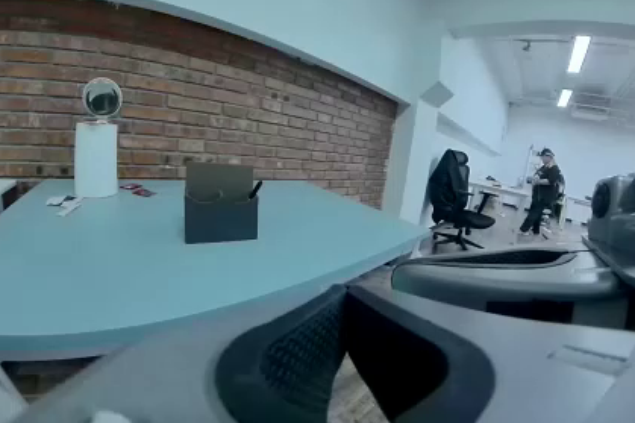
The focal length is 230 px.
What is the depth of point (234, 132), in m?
0.97
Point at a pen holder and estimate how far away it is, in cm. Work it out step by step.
Pixel: (220, 205)
Edge pixels: (183, 202), (256, 206)
Size in the image = sqrt((256 - 183)^2 + (206 - 202)^2) = 73 px
True size ≈ 14.9 cm
Depth = focal length * true size / size in the image = 230 * 14.9 / 73 = 46.9 cm
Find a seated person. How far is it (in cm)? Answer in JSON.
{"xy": [546, 191], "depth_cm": 293.8}
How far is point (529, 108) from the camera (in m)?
4.37
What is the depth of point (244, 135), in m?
1.01
